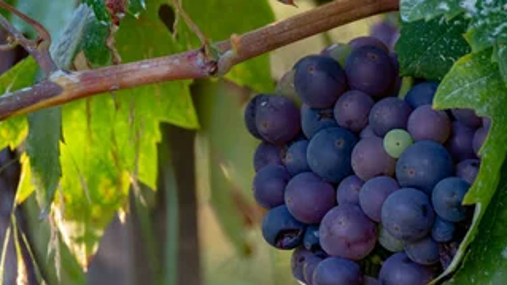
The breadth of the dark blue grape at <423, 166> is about 0.02 m.
